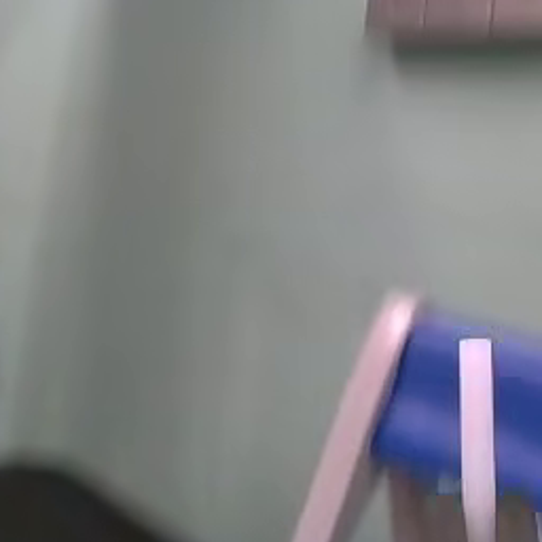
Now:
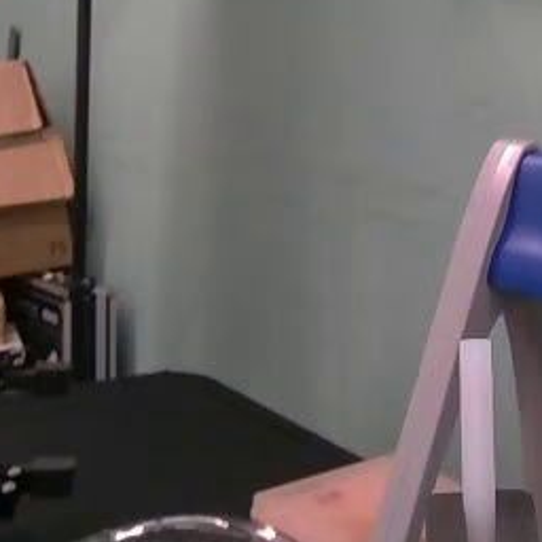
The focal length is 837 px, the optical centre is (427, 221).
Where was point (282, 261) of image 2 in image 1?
[159, 328]
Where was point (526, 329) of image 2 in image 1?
[408, 494]
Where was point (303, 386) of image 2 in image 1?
[172, 461]
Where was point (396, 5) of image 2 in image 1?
[297, 83]
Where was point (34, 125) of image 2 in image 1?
out of view
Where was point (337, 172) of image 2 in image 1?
[224, 244]
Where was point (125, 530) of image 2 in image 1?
out of view
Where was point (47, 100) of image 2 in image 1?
out of view
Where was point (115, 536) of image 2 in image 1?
out of view
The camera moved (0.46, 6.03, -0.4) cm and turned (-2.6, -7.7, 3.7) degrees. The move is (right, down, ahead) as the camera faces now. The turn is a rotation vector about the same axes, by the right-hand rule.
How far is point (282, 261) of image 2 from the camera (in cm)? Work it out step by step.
In image 1: (159, 328)
Lens distortion: small
Without the rotation = (159, 328) rotated by (2.6, 7.7, -3.7) degrees = (285, 300)
Parallax in y = 300 - 261 = 39 px
Pixels from centre = 300 - 221 = 79 px
Depth = (focal length · move down - pixels from centre · move ahead) / parallax = (837 · 6.03 - 79 · (-0.4)) / 39 = (5047.11 - (-31.6)) / 39 = 5078.71 / 39 = 130.2 cm
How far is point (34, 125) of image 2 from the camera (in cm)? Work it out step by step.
In image 1: out of view, so can't triangulate
Depth by eye ≈ 174.1 cm
